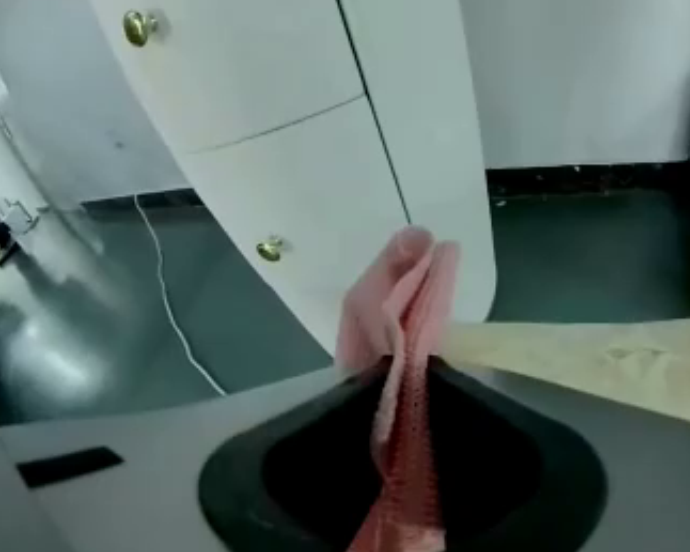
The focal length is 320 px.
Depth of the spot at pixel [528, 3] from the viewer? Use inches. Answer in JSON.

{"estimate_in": 15.6}

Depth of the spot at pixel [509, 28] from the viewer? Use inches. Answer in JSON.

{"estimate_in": 17.8}

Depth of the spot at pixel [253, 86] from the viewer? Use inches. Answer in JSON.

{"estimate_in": 8.5}

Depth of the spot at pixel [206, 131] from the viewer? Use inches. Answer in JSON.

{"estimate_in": 10.0}

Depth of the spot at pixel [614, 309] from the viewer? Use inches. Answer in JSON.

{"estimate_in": 19.6}

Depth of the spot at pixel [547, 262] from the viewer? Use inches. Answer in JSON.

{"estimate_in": 24.3}

